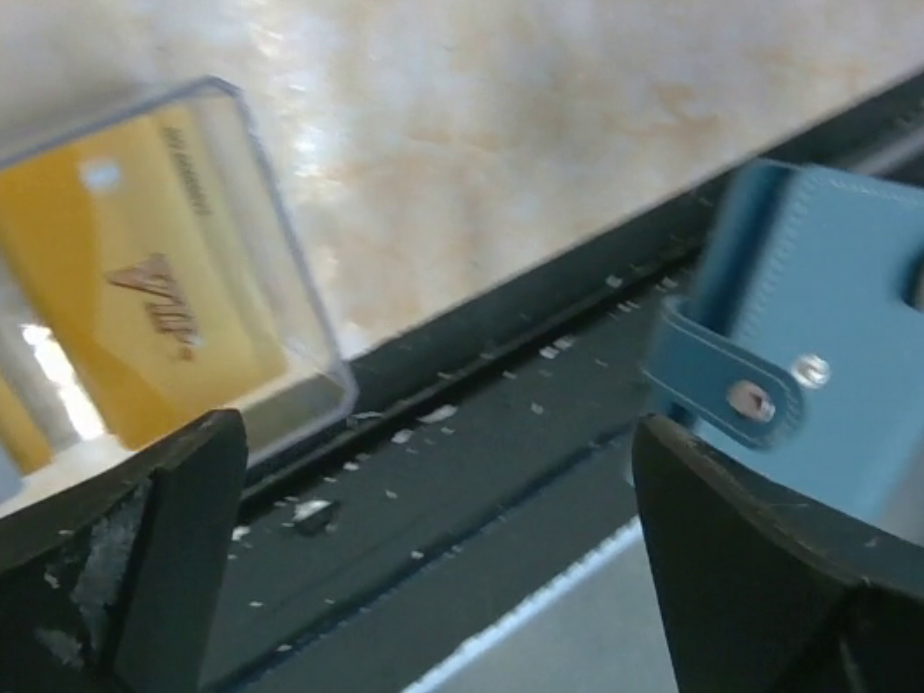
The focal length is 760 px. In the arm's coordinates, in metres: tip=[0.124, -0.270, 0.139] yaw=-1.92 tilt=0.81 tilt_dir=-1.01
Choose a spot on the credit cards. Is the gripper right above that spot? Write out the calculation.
Credit cards: pixel (144, 293)
Where the gripper would land: (254, 328)
Gap right in the image ≈ -0.032 m
Gap up in the image ≈ 0.014 m
Image right, in the arm's axes = (cos(yaw), sin(yaw)) = (cos(-1.92), sin(-1.92)) = (-0.342, -0.940)
Image up, in the arm's axes = (-sin(yaw), cos(yaw)) = (0.940, -0.342)
Move = gap right × image right + gap up × image up = -0.032 × (-0.342, -0.940) + 0.014 × (0.940, -0.342) = (0.024, 0.025) m
Target = tip + move = (0.124, -0.270) + (0.024, 0.025) = (0.148, -0.245) m
Length of the move = √(0.024² + 0.025²) = 0.035 m
Lined up (within 0.02 m)? 0.035 ≥ 0.02, so no
